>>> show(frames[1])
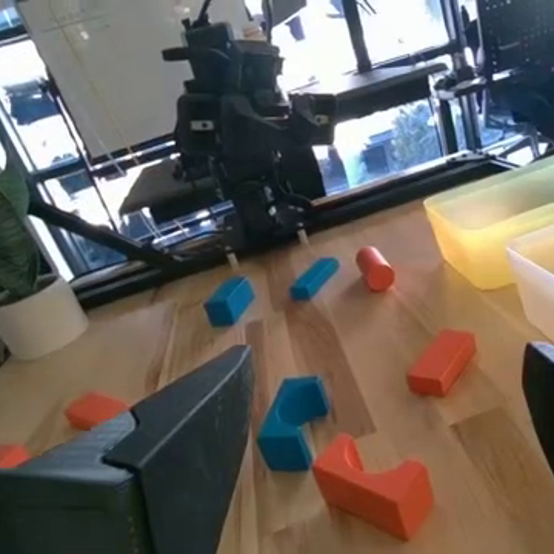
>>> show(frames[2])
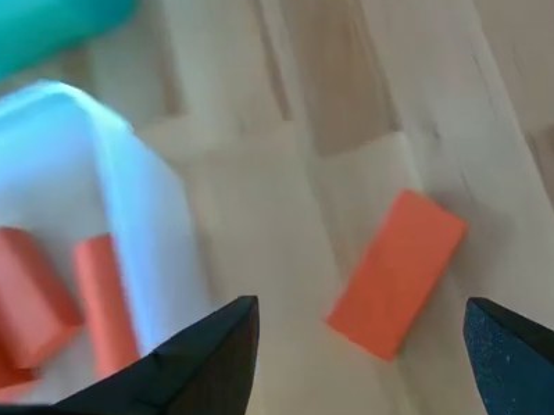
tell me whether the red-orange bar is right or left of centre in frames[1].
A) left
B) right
B
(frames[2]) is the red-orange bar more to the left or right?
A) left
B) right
B
